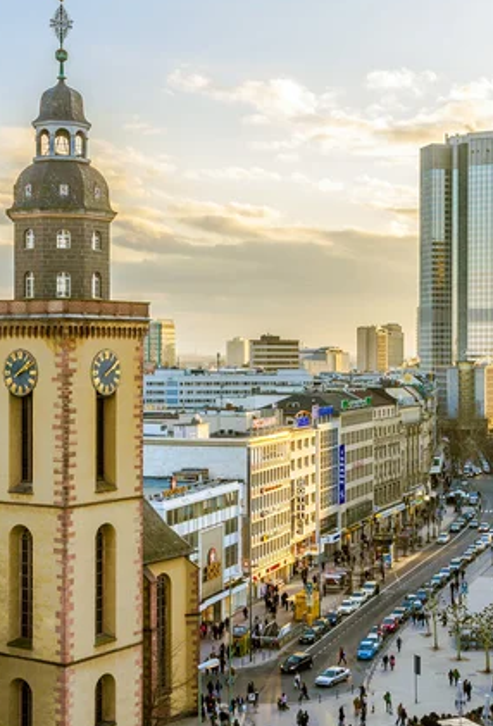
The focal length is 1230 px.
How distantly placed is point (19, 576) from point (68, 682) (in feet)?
19.0

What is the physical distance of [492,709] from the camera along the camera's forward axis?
253 feet

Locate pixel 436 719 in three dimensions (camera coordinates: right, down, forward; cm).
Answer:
(1157, 2165, 7402)

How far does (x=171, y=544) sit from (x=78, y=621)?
614 inches

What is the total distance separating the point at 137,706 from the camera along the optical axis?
62.4 meters

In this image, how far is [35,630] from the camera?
58692 millimetres

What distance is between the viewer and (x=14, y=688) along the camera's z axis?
5963 cm

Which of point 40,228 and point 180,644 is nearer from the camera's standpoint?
point 40,228

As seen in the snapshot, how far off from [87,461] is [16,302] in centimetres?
840

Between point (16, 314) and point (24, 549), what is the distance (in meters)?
11.5

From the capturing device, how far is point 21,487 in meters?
59.6

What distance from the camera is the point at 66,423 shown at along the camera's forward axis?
191ft

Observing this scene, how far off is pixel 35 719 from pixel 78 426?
1433 centimetres

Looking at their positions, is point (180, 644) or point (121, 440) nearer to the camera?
point (121, 440)

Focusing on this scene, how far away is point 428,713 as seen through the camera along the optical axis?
77.9 meters

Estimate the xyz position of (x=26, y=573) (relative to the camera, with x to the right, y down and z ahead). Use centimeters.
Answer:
(-1080, 1032, 5978)

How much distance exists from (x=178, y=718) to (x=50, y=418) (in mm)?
24206

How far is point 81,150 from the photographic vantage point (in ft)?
202

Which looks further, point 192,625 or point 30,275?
point 192,625

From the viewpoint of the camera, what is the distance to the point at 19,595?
59929 millimetres

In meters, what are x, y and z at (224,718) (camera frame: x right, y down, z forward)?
(-1.28, 21.21, 72.59)
